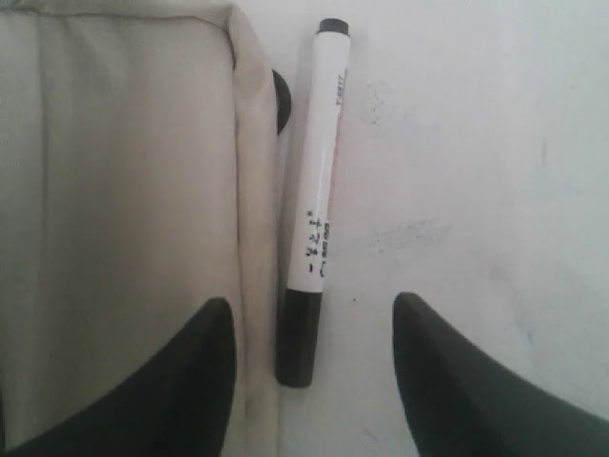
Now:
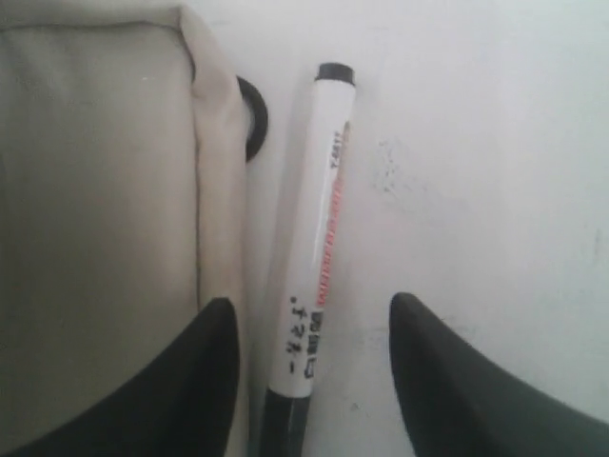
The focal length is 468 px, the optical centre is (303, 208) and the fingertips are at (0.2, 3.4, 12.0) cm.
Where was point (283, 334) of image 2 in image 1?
[301, 242]
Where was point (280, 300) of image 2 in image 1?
[296, 214]
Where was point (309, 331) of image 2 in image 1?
[323, 239]
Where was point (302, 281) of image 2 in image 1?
[314, 199]
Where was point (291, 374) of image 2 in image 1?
[310, 273]
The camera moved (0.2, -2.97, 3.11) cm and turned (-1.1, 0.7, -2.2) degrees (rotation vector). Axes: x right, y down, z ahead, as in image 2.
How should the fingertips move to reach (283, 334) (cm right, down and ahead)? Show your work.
Match in image 1: (301, 242)
Lens distortion: small
Corrected for the turn = (301, 242) rotated by (1.1, -0.7, 2.2) degrees = (294, 233)
Shift in y = 233 − 334 = -101 px
Pixels from centre = 233 − 208 = 25 px
Depth = (focal length × move down − pixels from centre × move ahead) / shift = (468 × (-2.97) − 25 × 3.11) / (-101) = (-1389.96 − 77.75) / (-101) = -1467.71 / (-101) = 14.5 cm
Right of the camera = (x − centre x) × depth / focal length = (283 − 303) × 14.5 / 468 = -0.6 cm
Down from the camera = (y − centre y) × depth / focal length = (334 − 208) × 14.5 / 468 = 3.9 cm
Offset = (right, down, depth) − fingertips = (-0.6, 3.9, 14.5) − (0.2, 3.4, 12.0) = (-0.8, 0.5, 2.5) cm
Between the fingers? no
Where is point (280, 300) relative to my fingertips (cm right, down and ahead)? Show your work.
Match in image 1: (296, 214)
Lens distortion: small
Corrected for the turn = (296, 214) rotated by (1.1, -0.7, 2.2) degrees = (290, 205)
Shift in y = 205 − 300 = -95 px
Pixels from centre = 205 − 208 = -3 px
Depth = (focal length × move down − pixels from centre × move ahead) / shift = (468 × (-2.97) − (-3) × 3.11) / (-95) = (-1389.96 − (-9.33)) / (-95) = -1380.63 / (-95) = 14.5 cm
Right of the camera = (x − centre x) × depth / focal length = (280 − 303) × 14.5 / 468 = -0.7 cm
Down from the camera = (y − centre y) × depth / focal length = (300 − 208) × 14.5 / 468 = 2.9 cm
Offset = (right, down, depth) − fingertips = (-0.7, 2.9, 14.5) − (0.2, 3.4, 12.0) = (-0.9, -0.5, 2.5) cm
Between the fingers? no
